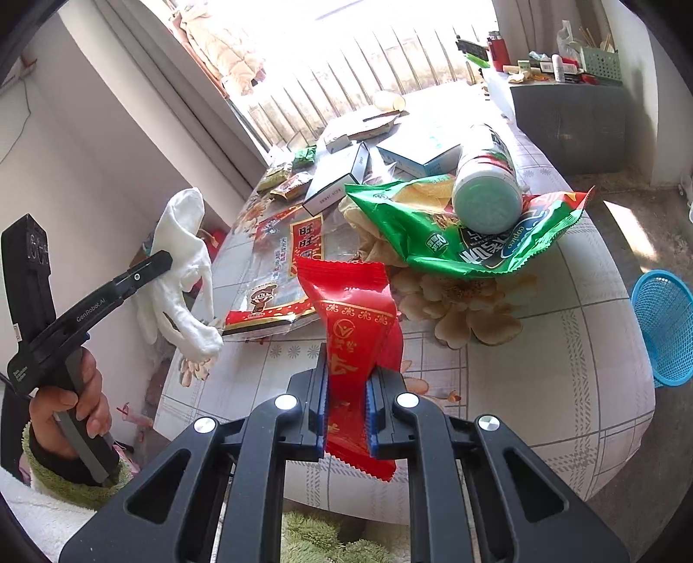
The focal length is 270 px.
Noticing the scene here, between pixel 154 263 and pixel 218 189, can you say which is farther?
pixel 218 189

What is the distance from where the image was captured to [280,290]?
31.9 cm

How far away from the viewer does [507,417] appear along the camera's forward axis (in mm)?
137

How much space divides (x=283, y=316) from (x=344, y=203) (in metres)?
0.145

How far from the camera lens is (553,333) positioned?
14.9cm

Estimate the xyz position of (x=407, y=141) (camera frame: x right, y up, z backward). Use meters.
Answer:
(0.091, 0.215, -0.344)

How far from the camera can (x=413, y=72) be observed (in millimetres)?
1503

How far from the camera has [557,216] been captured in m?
0.135

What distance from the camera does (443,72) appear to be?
1.444m

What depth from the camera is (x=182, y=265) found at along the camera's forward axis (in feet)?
0.650

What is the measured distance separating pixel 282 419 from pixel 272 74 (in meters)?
2.462

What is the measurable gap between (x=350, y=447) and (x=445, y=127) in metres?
0.493

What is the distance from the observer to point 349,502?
0.480 ft

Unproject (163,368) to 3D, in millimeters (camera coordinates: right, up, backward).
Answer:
(-1066, -478, -1238)

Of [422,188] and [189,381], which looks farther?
[189,381]

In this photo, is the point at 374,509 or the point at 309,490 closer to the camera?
the point at 374,509

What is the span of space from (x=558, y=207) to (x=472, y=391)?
147 mm

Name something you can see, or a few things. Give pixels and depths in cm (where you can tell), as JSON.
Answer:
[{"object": "white bottle", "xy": [485, 191], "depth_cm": 18.5}, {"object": "blue basket", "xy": [663, 325]}, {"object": "green chip bag", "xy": [468, 234], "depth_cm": 21.8}, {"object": "red snack wrapper", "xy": [351, 299], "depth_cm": 10.2}, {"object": "flowered table", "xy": [542, 347], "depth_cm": 15.0}]
